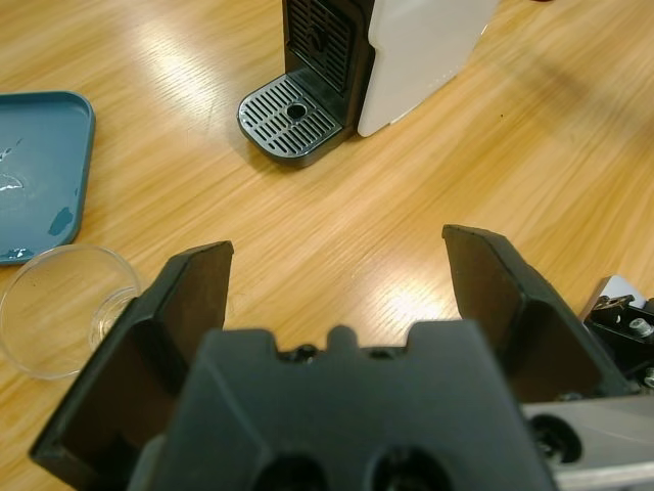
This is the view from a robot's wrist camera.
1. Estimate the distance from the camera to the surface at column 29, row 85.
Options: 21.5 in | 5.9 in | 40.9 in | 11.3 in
11.3 in
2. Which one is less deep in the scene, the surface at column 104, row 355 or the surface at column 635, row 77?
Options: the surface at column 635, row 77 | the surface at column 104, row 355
the surface at column 104, row 355
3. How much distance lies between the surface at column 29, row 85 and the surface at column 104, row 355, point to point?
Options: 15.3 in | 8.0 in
15.3 in
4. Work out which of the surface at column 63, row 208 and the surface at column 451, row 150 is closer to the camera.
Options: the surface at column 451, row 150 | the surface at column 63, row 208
the surface at column 63, row 208
